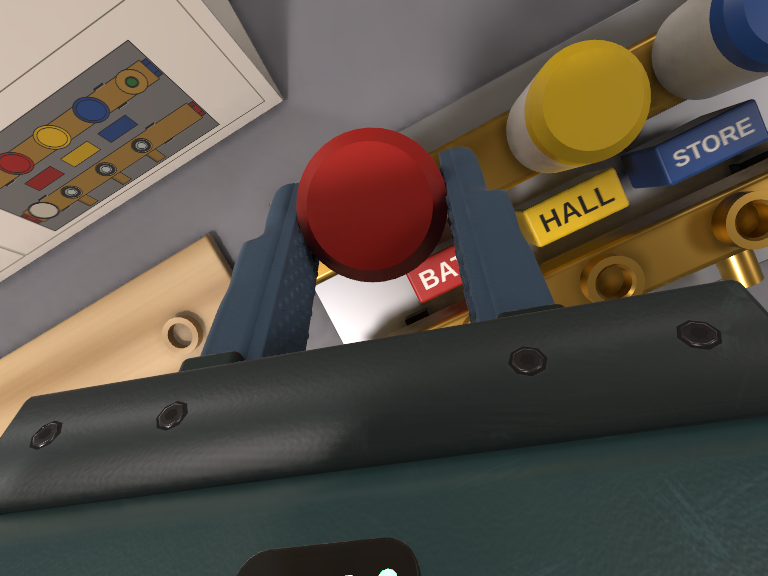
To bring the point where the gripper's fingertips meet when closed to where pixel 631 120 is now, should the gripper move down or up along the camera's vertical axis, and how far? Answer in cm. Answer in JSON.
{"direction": "up", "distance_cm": 2.8}

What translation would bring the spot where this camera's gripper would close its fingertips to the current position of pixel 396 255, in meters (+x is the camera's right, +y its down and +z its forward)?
(0.005, 0.022, -0.025)

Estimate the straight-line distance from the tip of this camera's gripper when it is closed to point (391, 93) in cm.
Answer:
16.6

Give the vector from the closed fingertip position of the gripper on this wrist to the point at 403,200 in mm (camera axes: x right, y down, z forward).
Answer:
(7, 8, -28)

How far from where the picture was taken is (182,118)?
27.4cm

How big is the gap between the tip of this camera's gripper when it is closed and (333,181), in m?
0.029

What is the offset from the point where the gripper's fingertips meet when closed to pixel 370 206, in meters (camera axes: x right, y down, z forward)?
(-0.002, 0.009, -0.026)

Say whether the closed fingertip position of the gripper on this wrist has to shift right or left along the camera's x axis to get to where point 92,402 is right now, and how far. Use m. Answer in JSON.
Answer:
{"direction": "left", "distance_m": 0.044}

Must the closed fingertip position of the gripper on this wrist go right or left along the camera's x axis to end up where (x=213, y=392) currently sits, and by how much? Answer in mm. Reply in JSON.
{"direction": "left", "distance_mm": 23}

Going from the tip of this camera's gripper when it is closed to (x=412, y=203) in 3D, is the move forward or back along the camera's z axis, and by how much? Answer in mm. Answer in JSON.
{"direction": "back", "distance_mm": 28}

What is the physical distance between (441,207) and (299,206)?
3.9 centimetres

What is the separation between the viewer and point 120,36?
223 mm

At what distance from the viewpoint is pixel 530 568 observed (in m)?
0.042

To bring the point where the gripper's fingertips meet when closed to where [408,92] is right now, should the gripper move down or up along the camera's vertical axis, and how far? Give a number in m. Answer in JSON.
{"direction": "up", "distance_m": 0.091}

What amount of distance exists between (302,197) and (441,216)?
38mm

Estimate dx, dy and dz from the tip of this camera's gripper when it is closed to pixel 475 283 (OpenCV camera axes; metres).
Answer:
(0.020, 0.030, -0.057)

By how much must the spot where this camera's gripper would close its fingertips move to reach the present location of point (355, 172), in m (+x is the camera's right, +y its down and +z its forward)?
(-0.006, 0.000, -0.028)

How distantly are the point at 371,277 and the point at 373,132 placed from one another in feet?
0.127

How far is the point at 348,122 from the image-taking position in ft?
0.964

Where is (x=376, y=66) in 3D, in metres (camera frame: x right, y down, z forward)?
(-0.005, -0.137, 0.286)
